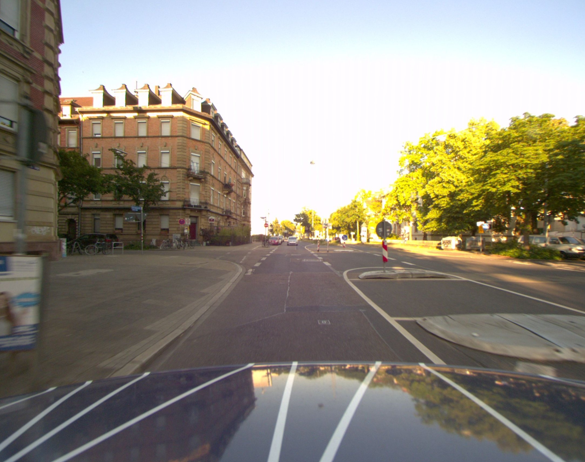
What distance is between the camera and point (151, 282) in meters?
7.81

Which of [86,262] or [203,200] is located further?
[203,200]

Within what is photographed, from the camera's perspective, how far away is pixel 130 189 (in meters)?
25.0

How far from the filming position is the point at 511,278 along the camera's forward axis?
359 inches

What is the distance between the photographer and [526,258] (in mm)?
18706

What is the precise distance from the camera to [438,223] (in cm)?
3235

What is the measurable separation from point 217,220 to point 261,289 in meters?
27.8

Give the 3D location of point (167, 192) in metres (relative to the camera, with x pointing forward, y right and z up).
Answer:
(26.05, -13.10, 4.04)

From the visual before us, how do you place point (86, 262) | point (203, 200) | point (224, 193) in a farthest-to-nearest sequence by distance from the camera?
1. point (224, 193)
2. point (203, 200)
3. point (86, 262)

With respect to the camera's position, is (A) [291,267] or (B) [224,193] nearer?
(A) [291,267]

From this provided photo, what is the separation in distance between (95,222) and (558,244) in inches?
1792

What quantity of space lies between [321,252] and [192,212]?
54.5 feet

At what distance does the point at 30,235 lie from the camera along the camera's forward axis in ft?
33.7

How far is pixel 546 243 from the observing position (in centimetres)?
2004

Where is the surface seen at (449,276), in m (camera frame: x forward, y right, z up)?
(9.10, 5.88, -1.71)

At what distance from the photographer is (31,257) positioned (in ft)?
33.1

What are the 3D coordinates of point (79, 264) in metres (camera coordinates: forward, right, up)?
(11.34, -9.73, -1.52)

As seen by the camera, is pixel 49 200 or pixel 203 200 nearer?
pixel 49 200

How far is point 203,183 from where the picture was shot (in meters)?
29.9

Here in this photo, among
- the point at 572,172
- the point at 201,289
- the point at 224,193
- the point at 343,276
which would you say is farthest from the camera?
the point at 224,193

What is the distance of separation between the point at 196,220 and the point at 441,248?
101 ft

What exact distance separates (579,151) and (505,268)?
1181 cm

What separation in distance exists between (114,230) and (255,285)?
93.5 feet
